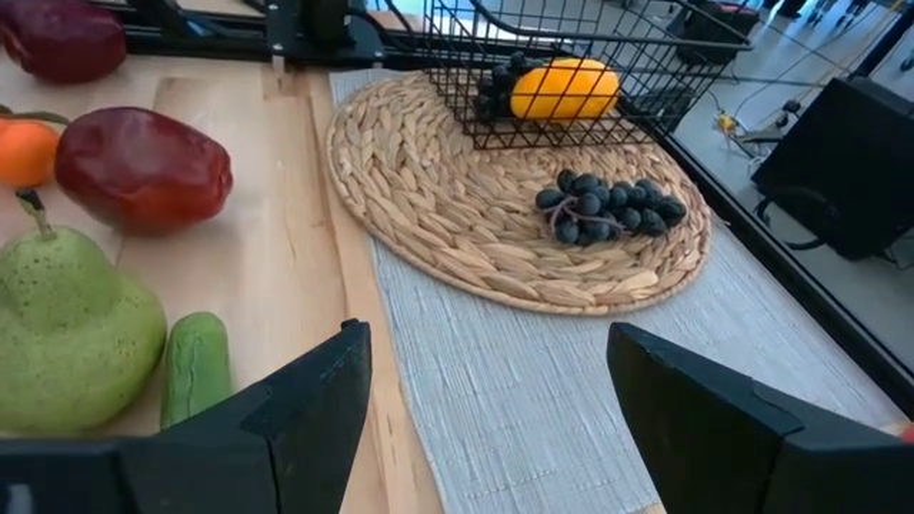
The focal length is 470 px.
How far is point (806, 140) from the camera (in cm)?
204.7
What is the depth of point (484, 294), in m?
0.327
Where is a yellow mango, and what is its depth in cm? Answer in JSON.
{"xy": [564, 86], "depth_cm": 42.8}
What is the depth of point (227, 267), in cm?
30.6
